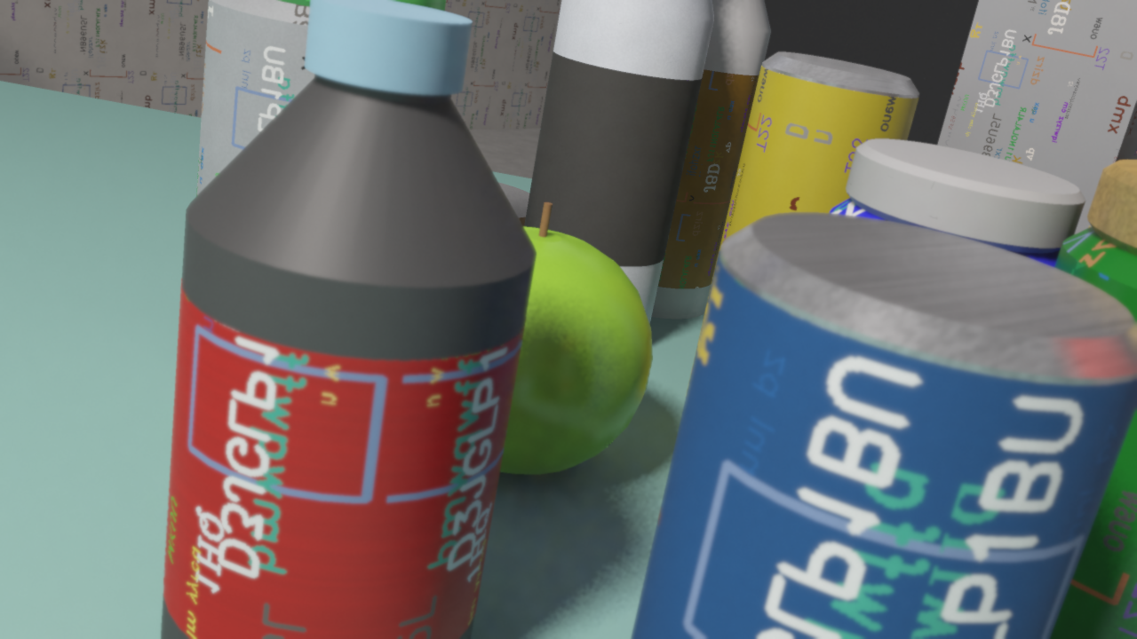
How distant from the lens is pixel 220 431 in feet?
0.67

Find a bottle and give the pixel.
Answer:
(346, 351)

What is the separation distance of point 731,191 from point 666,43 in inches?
4.57

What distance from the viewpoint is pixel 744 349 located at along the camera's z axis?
0.529 feet

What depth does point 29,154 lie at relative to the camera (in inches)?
23.09

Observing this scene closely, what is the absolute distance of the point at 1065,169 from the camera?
36.2 centimetres

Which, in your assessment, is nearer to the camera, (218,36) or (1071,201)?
(1071,201)

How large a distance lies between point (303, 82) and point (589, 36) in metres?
0.12

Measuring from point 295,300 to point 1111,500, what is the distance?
0.550 feet

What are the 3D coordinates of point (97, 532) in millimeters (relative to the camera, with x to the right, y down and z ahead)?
(-118, 54, 277)

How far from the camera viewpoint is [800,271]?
156 mm

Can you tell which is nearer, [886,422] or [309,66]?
[886,422]

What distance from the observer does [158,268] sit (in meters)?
0.46

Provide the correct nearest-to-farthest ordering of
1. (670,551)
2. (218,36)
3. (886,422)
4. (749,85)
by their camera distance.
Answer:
1. (886,422)
2. (670,551)
3. (218,36)
4. (749,85)

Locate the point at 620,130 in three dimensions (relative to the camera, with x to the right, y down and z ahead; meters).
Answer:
(0.020, -0.071, 0.418)

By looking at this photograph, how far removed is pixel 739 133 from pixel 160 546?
316 millimetres

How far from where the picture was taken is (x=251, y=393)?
199 mm

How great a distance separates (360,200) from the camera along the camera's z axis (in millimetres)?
194
